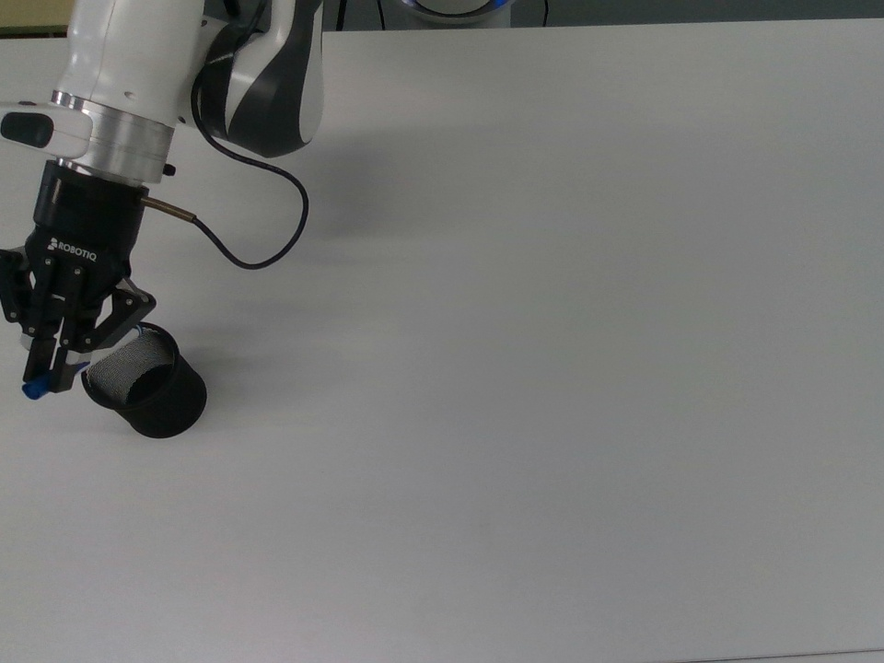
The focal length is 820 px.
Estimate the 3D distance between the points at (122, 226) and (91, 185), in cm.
3.8
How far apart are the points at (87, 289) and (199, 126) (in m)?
0.17
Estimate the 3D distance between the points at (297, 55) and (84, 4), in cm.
15.9
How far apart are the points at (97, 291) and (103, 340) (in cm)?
3.8
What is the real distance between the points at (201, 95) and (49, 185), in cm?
14.2
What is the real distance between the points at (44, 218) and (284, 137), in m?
0.20
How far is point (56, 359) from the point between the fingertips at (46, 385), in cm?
3.1
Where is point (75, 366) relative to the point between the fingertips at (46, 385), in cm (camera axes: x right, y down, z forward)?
2.6, -1.5, -0.6
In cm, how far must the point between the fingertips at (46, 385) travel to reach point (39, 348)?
3.2
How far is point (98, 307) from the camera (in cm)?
66.7
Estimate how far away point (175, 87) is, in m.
0.64
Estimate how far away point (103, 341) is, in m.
0.64
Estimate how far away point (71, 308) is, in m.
0.64
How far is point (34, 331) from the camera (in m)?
0.65
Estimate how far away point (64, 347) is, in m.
0.65
